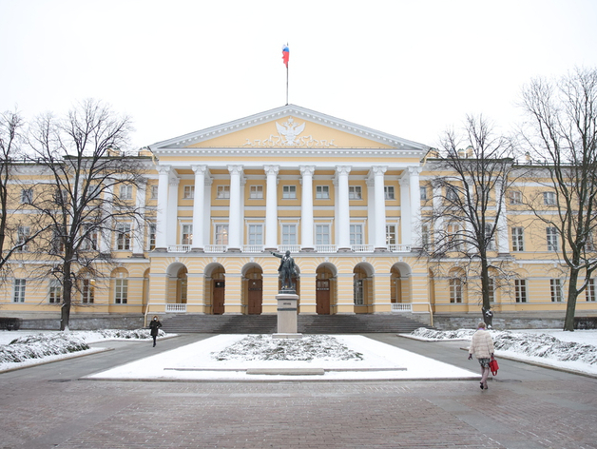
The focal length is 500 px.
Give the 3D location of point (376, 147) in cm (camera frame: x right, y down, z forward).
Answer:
(675, -659, 4334)

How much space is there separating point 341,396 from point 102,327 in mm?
30700

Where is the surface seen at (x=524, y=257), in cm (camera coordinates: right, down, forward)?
(2085, 303, 4650)

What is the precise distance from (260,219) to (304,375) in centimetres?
3274

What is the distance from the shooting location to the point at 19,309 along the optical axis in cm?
4509

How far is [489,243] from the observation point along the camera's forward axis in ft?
108

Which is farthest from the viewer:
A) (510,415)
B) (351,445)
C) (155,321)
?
(155,321)

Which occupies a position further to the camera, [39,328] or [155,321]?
[39,328]

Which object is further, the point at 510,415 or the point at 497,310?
the point at 497,310

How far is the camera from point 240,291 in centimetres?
4056

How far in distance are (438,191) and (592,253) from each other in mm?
13823

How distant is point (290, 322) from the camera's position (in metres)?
24.8

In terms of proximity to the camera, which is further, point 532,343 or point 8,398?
point 532,343

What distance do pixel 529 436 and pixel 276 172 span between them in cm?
3656

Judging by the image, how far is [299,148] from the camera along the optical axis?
4266cm

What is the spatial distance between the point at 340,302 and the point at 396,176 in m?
13.8

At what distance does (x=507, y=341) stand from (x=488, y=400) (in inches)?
473

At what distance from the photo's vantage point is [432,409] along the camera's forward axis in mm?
9430

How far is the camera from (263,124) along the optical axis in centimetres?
4334

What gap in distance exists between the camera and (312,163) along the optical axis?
141 ft

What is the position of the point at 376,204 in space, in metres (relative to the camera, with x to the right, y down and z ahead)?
(6.62, -1.73, 42.53)

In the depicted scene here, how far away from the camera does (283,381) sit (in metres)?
12.7

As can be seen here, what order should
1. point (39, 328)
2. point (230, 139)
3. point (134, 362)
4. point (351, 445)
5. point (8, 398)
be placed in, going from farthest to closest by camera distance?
point (230, 139) → point (39, 328) → point (134, 362) → point (8, 398) → point (351, 445)
